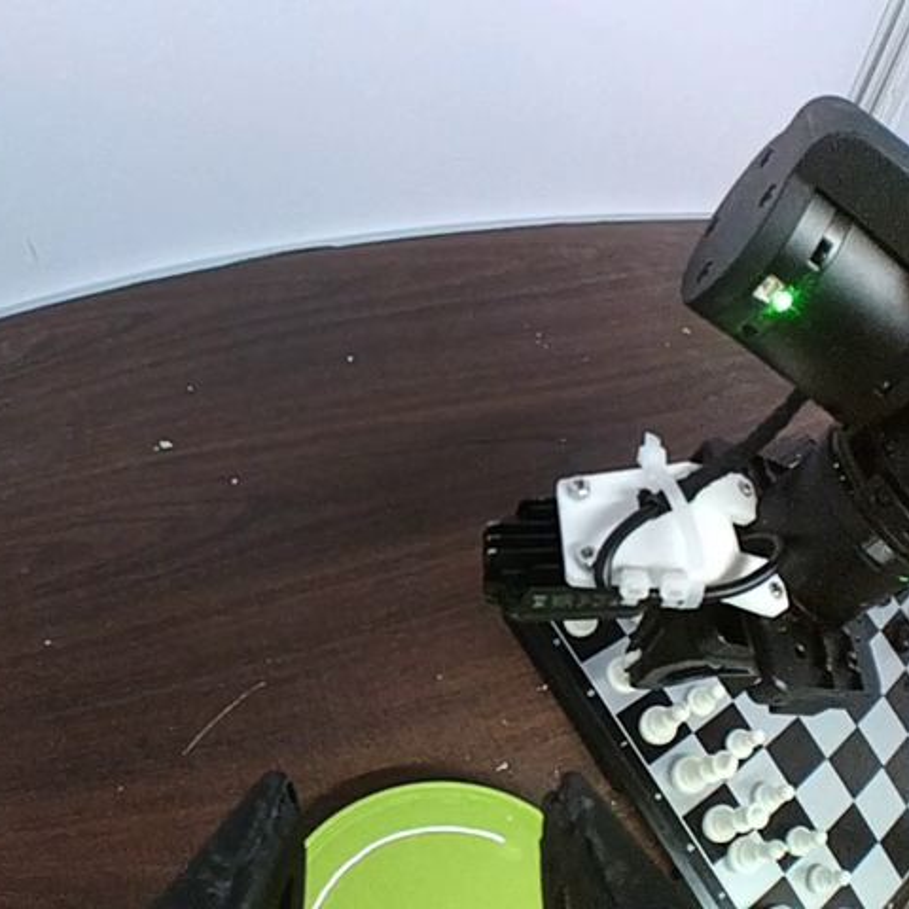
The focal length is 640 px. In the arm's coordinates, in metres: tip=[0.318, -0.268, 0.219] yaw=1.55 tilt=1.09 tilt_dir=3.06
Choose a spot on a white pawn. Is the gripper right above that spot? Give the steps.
White pawn: pixel (661, 720)
Where the gripper would land: (373, 860)
Offset right in the image ≈ 0.139 m
Offset up in the image ≈ 0.062 m
Image right, in the arm's axes = (cos(yaw), sin(yaw)) = (cos(1.55), sin(1.55)) = (0.021, 1.000)
Image up, in the arm's axes = (-sin(yaw), cos(yaw)) = (-1.000, 0.021)
Move = offset right · image right + offset up · image up = 0.139 · (0.021, 1.000) + 0.062 · (-1.000, 0.021) = (-0.059, 0.140) m
Goal = tip + move = (0.318, -0.268) + (-0.059, 0.140) = (0.259, -0.128) m
Distance to move = √((-0.059)² + 0.140²) = 0.152 m
Lined up (within 0.02 m)? 0.152 ≥ 0.02, so no
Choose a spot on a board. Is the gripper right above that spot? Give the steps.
Board: pixel (889, 781)
Where the gripper would land: (373, 860)
Offset right in the image ≈ 0.292 m
Offset up in the image ≈ 0.009 m
Image right, in the arm's axes = (cos(yaw), sin(yaw)) = (cos(1.55), sin(1.55)) = (0.021, 1.000)
Image up, in the arm's axes = (-sin(yaw), cos(yaw)) = (-1.000, 0.021)
Move = offset right · image right + offset up · image up = 0.292 · (0.021, 1.000) + 0.009 · (-1.000, 0.021) = (-0.003, 0.292) m
Goal = tip + move = (0.318, -0.268) + (-0.003, 0.292) = (0.315, 0.024) m
Distance to move = √((-0.003)² + 0.292²) = 0.292 m
Lined up (within 0.02 m)? 0.292 ≥ 0.02, so no
